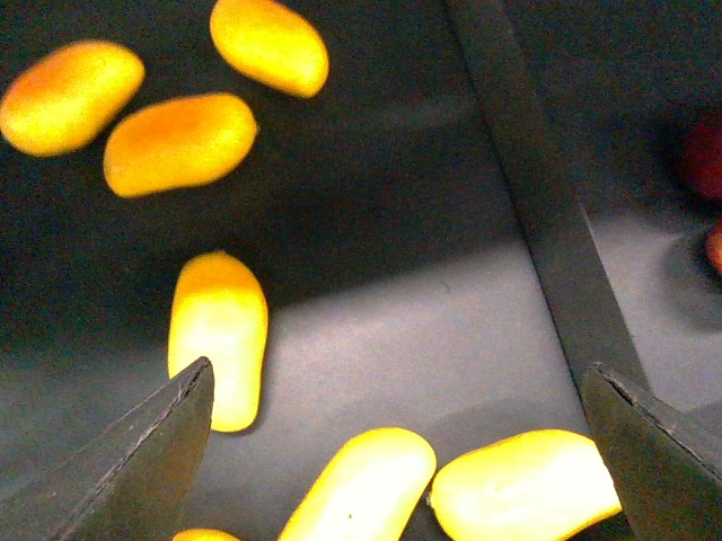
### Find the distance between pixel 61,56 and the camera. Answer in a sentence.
Along the camera's viewing axis, pixel 61,56 is 35.5cm out.

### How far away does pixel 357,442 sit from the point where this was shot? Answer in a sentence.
From the viewpoint of this photo, pixel 357,442 is 28.0cm away.

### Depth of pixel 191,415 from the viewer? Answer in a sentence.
The distance between the camera and pixel 191,415 comes out to 8.6cm.

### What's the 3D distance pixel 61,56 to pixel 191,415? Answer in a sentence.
From pixel 61,56 to pixel 191,415 it is 39.5cm.

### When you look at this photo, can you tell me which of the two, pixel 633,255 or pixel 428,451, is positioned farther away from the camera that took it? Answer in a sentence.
As for pixel 633,255 and pixel 428,451, the farther away is pixel 633,255.

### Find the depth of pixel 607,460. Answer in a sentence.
Measured from the camera, pixel 607,460 is 9.2cm away.

